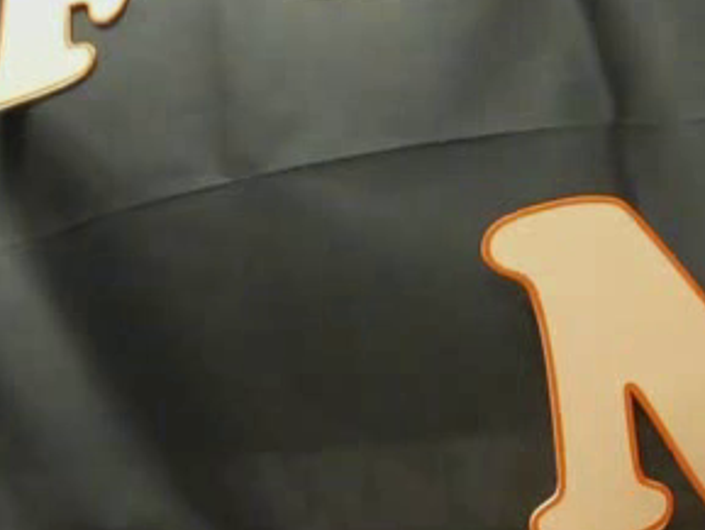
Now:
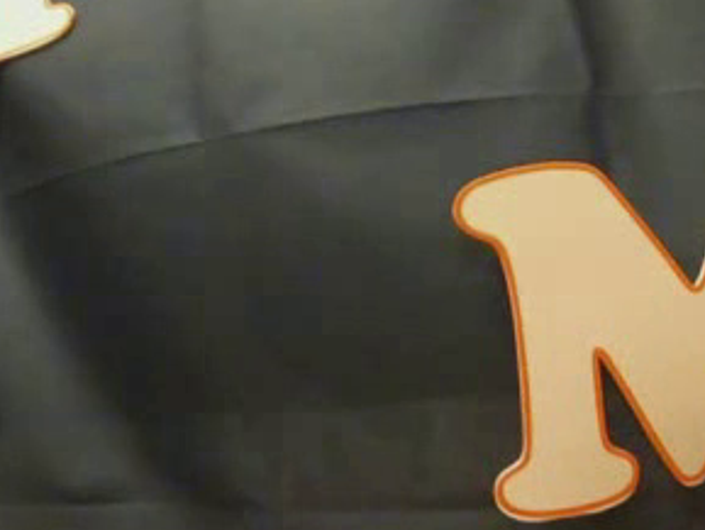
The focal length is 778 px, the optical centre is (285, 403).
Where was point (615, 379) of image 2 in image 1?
[647, 412]
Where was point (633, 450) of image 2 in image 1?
[665, 481]
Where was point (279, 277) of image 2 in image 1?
[311, 317]
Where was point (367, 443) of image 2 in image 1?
[402, 480]
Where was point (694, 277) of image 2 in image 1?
out of view
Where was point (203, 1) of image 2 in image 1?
[223, 37]
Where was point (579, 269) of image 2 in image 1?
[608, 303]
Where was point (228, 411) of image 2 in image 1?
[264, 451]
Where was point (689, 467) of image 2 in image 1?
out of view
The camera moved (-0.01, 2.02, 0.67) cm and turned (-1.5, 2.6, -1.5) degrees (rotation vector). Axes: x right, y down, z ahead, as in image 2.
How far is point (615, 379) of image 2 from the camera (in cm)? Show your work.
Match in image 1: (647, 412)
Lens distortion: too large to triangulate
Depth ≈ 55.5 cm
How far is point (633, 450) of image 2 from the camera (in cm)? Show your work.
Match in image 1: (665, 481)
Lens distortion: too large to triangulate
Depth ≈ 55.8 cm
